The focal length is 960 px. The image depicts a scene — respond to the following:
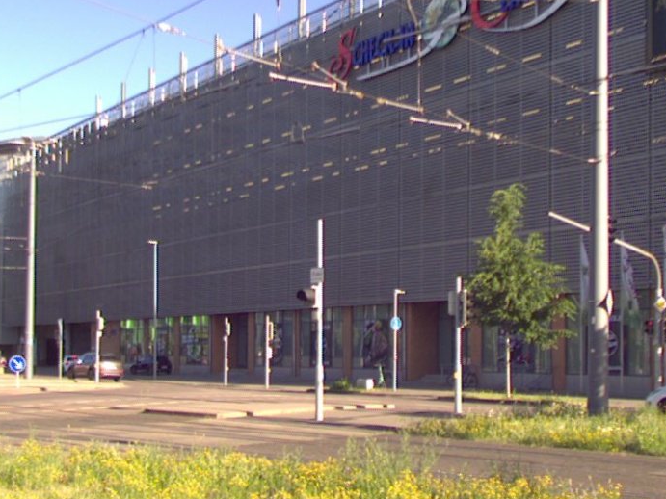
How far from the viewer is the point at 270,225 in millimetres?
66425

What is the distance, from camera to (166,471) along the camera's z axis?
10534 mm

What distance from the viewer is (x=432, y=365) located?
5592cm

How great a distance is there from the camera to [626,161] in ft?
146

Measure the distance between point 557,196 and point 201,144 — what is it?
3753cm

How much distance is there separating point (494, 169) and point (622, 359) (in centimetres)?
1173

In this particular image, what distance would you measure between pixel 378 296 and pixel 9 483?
46483mm

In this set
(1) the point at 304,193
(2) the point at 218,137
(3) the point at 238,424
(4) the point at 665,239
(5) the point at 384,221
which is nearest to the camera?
(3) the point at 238,424

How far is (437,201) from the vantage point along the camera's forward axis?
54.1m

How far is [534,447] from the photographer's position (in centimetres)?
1692

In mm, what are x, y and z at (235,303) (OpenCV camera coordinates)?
(-7148, 3855, 69425)

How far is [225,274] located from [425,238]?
20.9 metres

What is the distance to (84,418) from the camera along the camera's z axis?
2469 cm

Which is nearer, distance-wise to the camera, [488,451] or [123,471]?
[123,471]

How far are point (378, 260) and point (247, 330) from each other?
14.8 metres

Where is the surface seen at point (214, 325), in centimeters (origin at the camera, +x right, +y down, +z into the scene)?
(-902, 553, 7173)

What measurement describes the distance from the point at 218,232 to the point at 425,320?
2124 cm

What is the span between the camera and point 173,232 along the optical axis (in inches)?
3040

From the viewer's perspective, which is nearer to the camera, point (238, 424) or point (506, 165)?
point (238, 424)

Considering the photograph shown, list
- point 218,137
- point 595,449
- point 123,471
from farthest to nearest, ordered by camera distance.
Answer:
1. point 218,137
2. point 595,449
3. point 123,471

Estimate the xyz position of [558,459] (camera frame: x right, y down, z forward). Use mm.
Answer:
(3588, 3280, 15514)

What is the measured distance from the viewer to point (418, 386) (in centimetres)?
5486

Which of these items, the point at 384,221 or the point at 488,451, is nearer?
the point at 488,451
